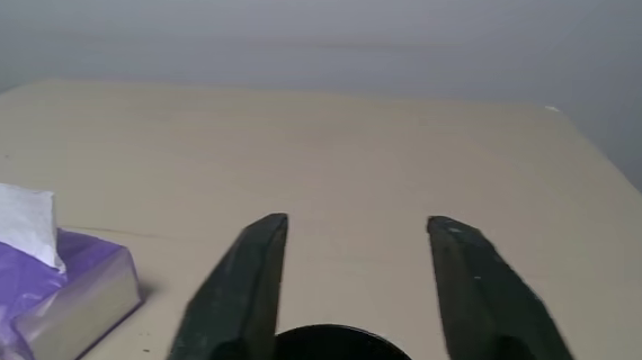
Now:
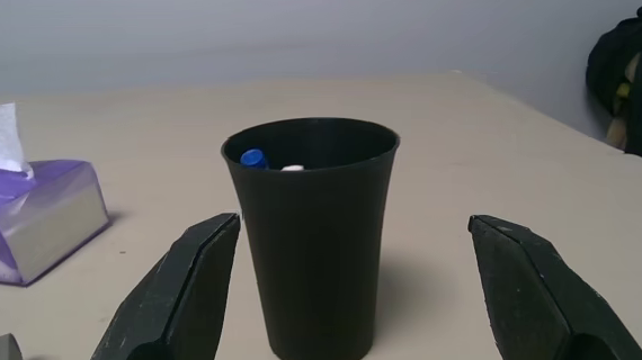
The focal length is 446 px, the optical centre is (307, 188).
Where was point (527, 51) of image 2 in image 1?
out of view
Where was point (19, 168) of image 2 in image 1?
[52, 261]
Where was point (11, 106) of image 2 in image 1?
[51, 197]
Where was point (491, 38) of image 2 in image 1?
[606, 62]
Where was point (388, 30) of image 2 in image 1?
[485, 41]
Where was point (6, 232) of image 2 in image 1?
[30, 336]
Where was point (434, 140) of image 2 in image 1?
[509, 228]
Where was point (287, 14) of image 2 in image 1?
[377, 13]
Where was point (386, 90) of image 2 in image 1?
[469, 128]
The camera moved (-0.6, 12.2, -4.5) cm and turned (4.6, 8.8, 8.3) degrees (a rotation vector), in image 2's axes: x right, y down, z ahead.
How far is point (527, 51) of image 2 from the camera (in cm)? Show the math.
Same point in image 1: out of view, so can't triangulate
Depth ≈ 137.9 cm
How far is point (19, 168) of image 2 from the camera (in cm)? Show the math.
Same point in image 1: (52, 261)
Lens distortion: small
With the camera's turn undone = (52, 261) rotated by (-4.6, -8.8, -8.3) degrees = (-37, 355)
Shift in y = 355 - 168 = 187 px
Pixels from centre = 355 - 188 = 167 px
Depth = (focal length · move down - pixels from centre · move ahead) / shift = (446 · 12.2 - 167 · (-4.5)) / 187 = (5441.2 - (-751.5)) / 187 = 6192.7 / 187 = 33.1 cm
